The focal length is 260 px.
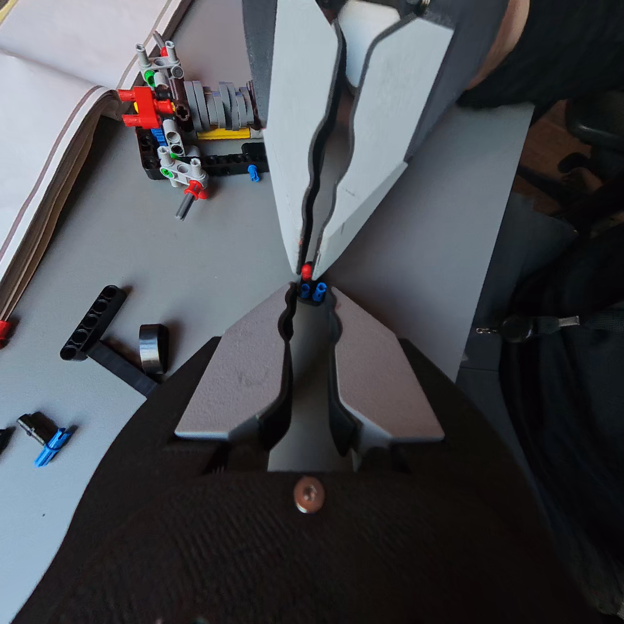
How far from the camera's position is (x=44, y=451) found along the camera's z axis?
11.2cm

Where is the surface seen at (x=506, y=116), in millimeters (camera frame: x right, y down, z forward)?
(167, -168, 226)

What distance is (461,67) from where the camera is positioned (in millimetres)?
91

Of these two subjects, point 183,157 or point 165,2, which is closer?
point 183,157

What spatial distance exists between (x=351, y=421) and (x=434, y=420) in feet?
0.069

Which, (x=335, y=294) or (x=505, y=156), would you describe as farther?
(x=505, y=156)

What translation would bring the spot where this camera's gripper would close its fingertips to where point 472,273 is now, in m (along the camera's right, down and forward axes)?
(0.111, -0.012, 0.029)

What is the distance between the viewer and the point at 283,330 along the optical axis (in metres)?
0.102

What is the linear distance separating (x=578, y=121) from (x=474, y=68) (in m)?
0.316

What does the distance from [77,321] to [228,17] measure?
9.49 inches

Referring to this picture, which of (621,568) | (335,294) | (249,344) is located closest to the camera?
(249,344)

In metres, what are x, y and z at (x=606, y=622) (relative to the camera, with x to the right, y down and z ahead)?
(0.320, 0.337, 0.284)

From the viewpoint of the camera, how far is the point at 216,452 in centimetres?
6.1

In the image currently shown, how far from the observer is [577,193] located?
3.118 feet

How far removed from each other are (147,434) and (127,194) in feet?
0.479

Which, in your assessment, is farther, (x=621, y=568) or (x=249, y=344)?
(x=621, y=568)

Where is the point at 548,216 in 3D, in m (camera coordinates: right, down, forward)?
(0.316, -0.127, 0.350)

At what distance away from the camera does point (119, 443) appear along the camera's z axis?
0.062 metres

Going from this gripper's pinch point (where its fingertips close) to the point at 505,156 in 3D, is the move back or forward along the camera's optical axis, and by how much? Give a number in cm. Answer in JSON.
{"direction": "forward", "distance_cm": 6.2}

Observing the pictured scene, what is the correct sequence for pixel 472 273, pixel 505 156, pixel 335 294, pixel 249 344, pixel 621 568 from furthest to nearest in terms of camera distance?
1. pixel 621 568
2. pixel 505 156
3. pixel 472 273
4. pixel 335 294
5. pixel 249 344

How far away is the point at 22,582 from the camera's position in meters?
0.104

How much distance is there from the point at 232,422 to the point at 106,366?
0.093 metres

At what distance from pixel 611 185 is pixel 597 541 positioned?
1.441 feet

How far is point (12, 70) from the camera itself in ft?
0.455

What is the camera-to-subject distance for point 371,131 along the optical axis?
0.102 meters

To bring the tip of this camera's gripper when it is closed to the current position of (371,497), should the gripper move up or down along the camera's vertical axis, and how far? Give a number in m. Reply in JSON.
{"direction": "down", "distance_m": 0.050}

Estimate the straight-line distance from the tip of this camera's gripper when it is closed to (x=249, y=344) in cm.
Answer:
7.0
